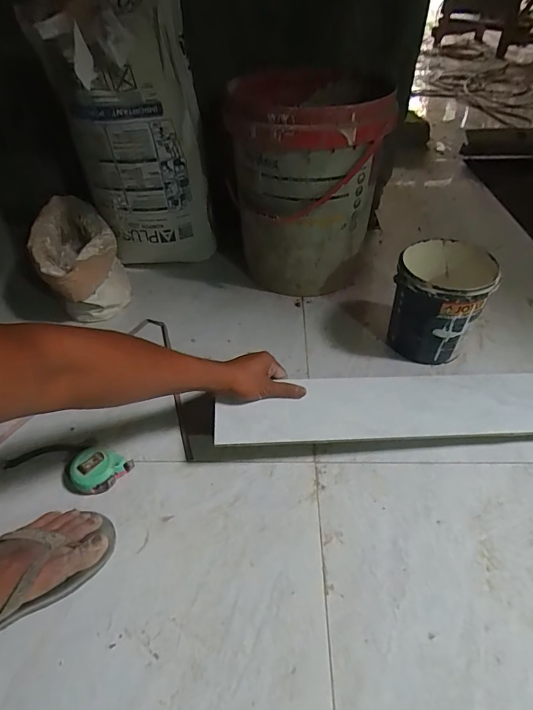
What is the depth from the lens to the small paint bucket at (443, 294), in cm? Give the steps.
Opposite edges: (439, 239), (439, 365)
Physical span across the view ≈ 22.5 cm
Span in the image = 365 - 239 = 126 px
Focal length ≈ 410 px
Distance = focal length × physical span / span in the image = 410 × 22.5 / 126 = 73.2 cm
